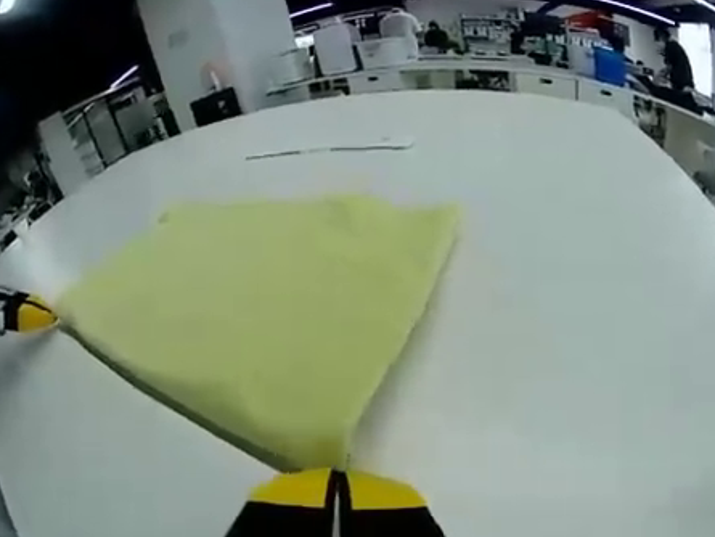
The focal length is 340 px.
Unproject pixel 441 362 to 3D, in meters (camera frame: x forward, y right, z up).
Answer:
(0.164, 0.043, -0.047)

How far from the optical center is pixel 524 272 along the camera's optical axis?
8.18 inches

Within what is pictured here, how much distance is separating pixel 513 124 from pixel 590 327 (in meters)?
0.478

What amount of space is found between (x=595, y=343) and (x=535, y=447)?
7.5cm

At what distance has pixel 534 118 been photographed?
556 mm

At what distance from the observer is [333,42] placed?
6.823 feet

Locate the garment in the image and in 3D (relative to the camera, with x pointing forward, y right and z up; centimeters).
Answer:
(267, 295), at (21.6, -5.8, -1.7)

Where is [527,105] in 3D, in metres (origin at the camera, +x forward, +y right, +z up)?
(0.660, 0.400, 0.392)

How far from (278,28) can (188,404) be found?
3511mm

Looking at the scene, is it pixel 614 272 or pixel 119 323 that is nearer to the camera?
pixel 614 272

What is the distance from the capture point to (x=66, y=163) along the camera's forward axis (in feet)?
13.092

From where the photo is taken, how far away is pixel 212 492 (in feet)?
0.392

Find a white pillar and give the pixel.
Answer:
[209, 28]

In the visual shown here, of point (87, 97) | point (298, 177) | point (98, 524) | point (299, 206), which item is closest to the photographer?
point (98, 524)

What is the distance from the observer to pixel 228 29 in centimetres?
216.2

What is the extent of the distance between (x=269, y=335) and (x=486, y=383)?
0.119 meters

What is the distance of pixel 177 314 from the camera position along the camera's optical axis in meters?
0.222

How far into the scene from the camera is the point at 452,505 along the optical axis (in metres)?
0.105
